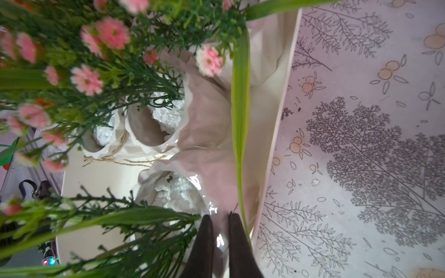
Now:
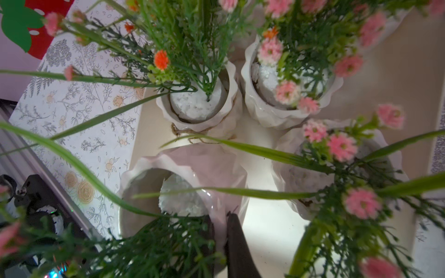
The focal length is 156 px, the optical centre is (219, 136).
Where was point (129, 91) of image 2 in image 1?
hidden
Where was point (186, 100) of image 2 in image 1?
[99, 129]
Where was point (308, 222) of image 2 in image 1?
[225, 243]
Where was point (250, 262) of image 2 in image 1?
on the gripper
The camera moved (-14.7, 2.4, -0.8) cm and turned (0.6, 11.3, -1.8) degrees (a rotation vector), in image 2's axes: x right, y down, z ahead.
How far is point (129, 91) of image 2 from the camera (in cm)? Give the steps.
In image 1: hidden, so can't triangulate
Depth ≈ 26.9 cm
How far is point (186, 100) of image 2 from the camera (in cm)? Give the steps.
In image 1: (99, 129)
Lens distortion: small
Corrected for the turn = (99, 129) rotated by (-0.6, -11.3, 1.8) degrees = (41, 124)
Parallax in x = 41 − 186 = -145 px
Pixels from centre = 41 − 219 = -178 px
Depth = (focal length × move right − pixels from centre × move ahead) ÷ parallax = (156 × (-14.7) − (-178) × (-0.8)) ÷ (-145) = (-2293.2 − 142.4) ÷ (-145) = -2435.6 ÷ (-145) = 16.8 cm
